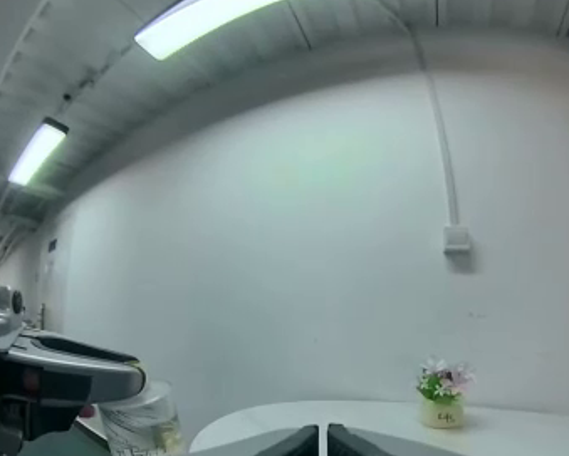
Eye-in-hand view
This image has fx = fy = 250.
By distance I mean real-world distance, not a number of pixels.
[request] distance from the spot at 182,267 to the spot at 408,277?
[reply] 109.7 centimeters.
[request] Figure out the depth difference between the spot at 168,264 and the closer spot at 116,398
[reply] 122.9 centimeters.
[request] The spot at 306,175 vs the spot at 462,277: is the first one nearer the camera? Write 1 for yes and 0 for no.
[reply] 0
[request] In terms of depth, which comes first from the camera: the spot at 259,369 or the spot at 408,277?
[reply] The spot at 408,277.
